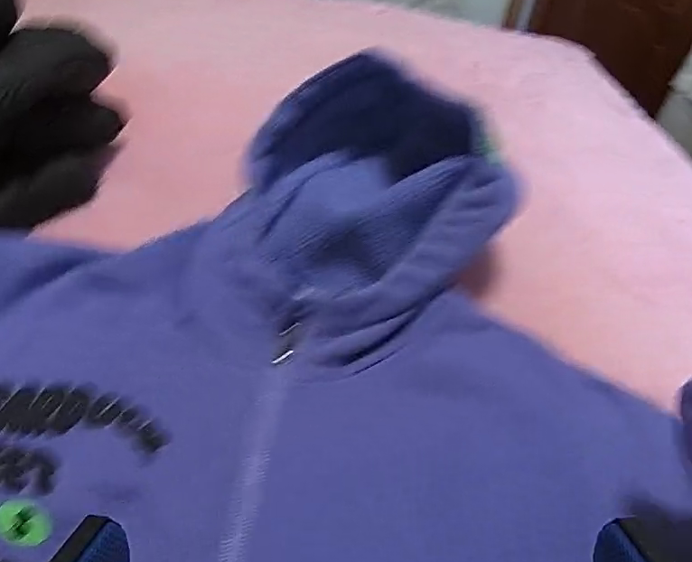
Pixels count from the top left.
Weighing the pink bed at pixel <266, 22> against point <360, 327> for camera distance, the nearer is point <360, 327>.
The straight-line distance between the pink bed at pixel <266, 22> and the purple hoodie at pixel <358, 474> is 961 mm.
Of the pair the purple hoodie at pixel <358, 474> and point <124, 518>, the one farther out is the purple hoodie at pixel <358, 474>.
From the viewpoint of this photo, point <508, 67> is 998 mm away.
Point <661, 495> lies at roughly 265 mm from the camera.
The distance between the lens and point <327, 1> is 1248 mm.
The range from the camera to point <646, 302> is 434 mm.
